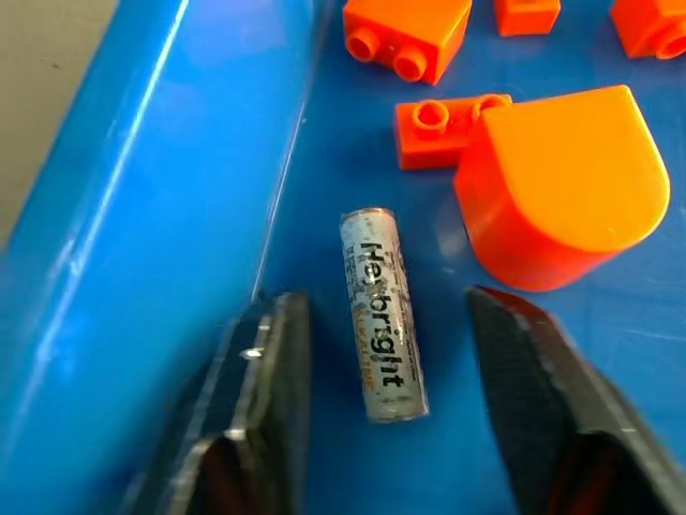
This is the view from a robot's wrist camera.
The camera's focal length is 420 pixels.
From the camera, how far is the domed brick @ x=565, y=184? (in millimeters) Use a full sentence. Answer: The depth of the domed brick @ x=565, y=184 is 78 mm.
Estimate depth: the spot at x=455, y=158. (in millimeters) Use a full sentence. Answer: The estimated depth of the spot at x=455, y=158 from the camera is 108 mm.
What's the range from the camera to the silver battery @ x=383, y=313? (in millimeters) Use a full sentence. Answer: As far as I can tell, the silver battery @ x=383, y=313 is 91 mm from the camera.
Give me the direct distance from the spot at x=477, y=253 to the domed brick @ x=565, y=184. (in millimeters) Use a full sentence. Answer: The distance from the spot at x=477, y=253 to the domed brick @ x=565, y=184 is 28 mm.
